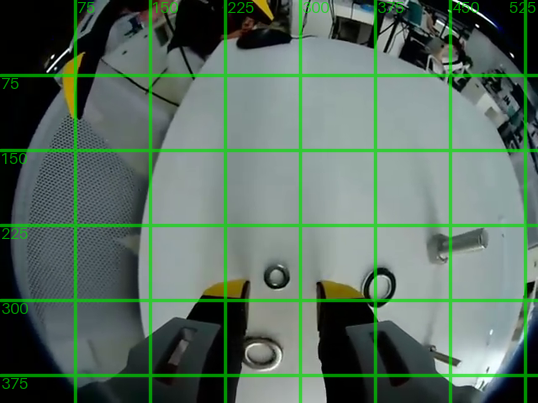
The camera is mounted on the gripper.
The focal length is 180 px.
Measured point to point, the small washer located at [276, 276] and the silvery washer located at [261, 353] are 0.068 meters apart.
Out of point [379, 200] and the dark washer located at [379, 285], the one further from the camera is point [379, 200].
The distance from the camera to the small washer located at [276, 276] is 0.124 meters.
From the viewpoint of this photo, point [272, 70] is 0.206 meters away.
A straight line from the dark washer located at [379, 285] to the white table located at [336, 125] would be 0.160 meters long.
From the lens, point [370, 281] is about 0.118 meters away.
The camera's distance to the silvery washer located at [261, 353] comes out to 0.103 meters.
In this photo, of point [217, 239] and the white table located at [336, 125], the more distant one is the white table located at [336, 125].
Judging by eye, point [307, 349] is 0.103 meters from the camera.
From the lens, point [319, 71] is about 0.206 meters away.
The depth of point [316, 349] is 0.103 meters.
